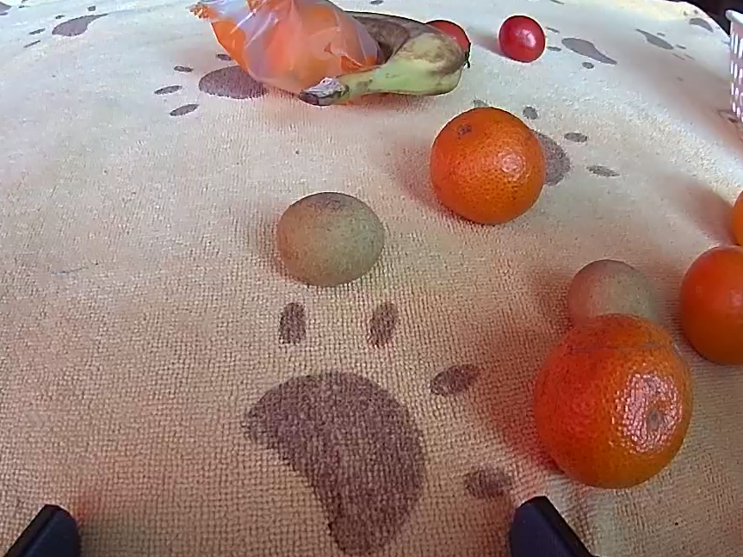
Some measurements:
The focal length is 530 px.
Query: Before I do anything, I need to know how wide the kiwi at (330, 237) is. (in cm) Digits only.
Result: 2.9
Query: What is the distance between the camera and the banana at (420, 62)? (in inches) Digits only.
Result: 7.2
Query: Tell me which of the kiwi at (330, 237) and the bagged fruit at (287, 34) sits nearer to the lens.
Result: kiwi
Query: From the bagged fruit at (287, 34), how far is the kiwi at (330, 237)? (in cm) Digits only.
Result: 11.0
